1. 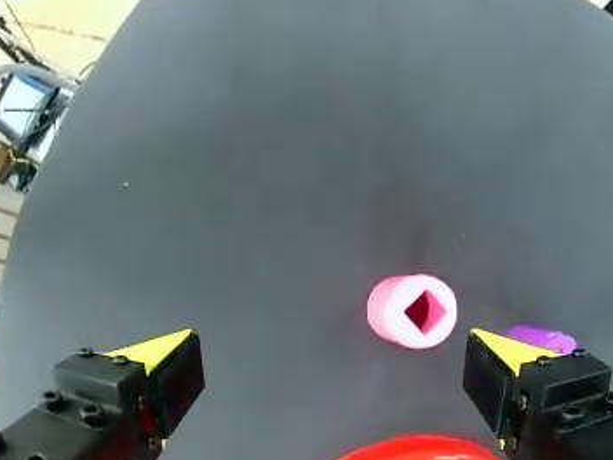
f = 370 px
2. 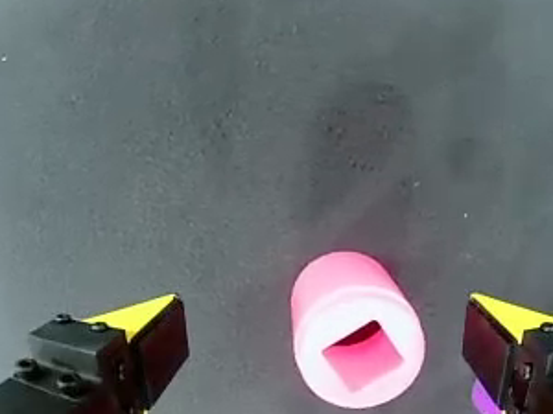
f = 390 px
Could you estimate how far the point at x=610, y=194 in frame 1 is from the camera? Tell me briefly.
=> Somewhere near 8.6 in.
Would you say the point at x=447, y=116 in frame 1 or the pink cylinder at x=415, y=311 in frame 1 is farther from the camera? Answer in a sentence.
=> My answer is the point at x=447, y=116 in frame 1.
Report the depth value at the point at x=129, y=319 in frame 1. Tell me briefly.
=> Somewhere near 8.5 in.
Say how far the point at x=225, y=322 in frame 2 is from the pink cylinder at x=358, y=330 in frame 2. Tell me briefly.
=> Best guess: 2.6 in.
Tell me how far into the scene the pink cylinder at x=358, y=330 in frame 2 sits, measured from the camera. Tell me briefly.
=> 3.9 in or so.
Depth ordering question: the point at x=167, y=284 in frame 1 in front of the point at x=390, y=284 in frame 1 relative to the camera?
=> Nope
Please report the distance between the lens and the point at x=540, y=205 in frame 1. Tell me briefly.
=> Estimated at 8.7 in.
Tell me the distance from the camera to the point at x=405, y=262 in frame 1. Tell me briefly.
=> Approximately 8.6 in.
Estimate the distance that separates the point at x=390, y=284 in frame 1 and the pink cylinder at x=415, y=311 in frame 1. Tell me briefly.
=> Around 0.9 in, point to point.
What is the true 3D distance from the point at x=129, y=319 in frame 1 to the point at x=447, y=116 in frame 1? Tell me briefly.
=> Around 10.0 in.
